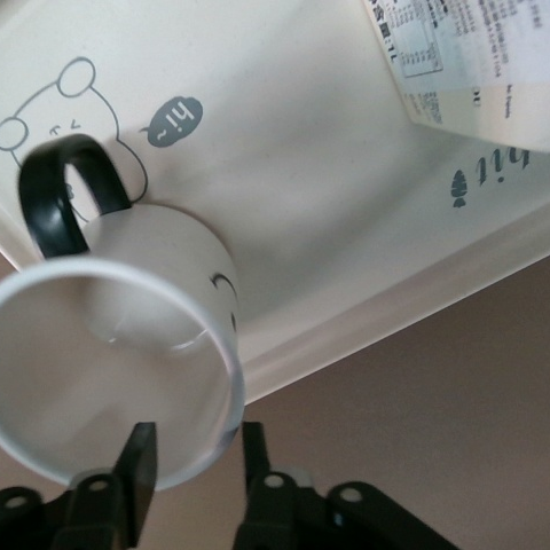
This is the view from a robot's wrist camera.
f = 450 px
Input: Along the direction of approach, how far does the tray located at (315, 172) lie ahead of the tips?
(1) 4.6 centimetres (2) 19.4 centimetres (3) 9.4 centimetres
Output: 1
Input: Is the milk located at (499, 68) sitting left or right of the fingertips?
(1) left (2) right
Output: 2
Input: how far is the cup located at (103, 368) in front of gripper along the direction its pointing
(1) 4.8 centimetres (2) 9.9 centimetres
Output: 1
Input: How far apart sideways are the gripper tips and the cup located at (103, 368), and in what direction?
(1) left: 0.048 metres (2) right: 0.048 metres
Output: 1
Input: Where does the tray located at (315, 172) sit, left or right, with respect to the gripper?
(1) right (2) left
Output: 1
